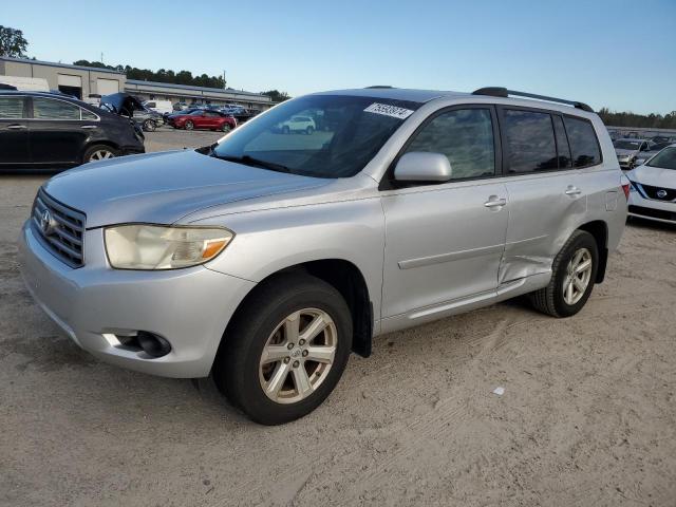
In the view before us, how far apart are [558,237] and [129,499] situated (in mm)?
3389

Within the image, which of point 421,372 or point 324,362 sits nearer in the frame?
point 324,362

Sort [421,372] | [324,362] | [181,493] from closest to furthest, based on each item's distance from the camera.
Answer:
1. [181,493]
2. [324,362]
3. [421,372]

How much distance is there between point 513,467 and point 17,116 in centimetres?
962

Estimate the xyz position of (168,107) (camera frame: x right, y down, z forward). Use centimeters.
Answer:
(-1492, -1287, 4925)

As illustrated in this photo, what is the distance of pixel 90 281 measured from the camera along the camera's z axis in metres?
2.45

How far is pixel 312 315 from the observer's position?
9.36 ft

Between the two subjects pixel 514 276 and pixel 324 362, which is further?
pixel 514 276

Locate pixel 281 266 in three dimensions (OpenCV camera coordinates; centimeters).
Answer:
(-27, 6, 263)

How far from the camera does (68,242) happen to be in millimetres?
2703

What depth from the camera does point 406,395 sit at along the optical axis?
328 cm

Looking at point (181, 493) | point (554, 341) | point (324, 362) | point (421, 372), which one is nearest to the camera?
point (181, 493)

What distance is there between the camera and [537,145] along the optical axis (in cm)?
413

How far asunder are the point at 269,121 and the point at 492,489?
2774 millimetres

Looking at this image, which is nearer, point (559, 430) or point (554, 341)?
point (559, 430)

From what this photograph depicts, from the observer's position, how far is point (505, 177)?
3770 millimetres

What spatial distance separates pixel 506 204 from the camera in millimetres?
3682

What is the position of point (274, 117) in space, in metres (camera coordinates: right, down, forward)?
(-0.46, -0.98, 4.05)

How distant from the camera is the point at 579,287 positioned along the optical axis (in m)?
4.72

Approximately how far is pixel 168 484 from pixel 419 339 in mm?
2164

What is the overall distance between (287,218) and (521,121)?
7.26ft

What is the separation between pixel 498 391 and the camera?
3379 millimetres

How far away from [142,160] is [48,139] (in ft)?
23.4
